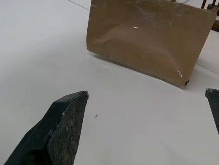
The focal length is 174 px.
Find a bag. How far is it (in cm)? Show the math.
Location: (148, 45)
Endpoints: (89, 16), (200, 51)
Span in pixels = √((200 - 89)² + (51 - 16)²) = 116 px
True span ≈ 19.1 cm
Depth = focal length · true span / span in pixels = 174 · 19.1 / 116 = 28.7 cm
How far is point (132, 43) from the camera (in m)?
0.294
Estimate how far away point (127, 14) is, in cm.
27.6
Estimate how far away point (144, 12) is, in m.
0.265
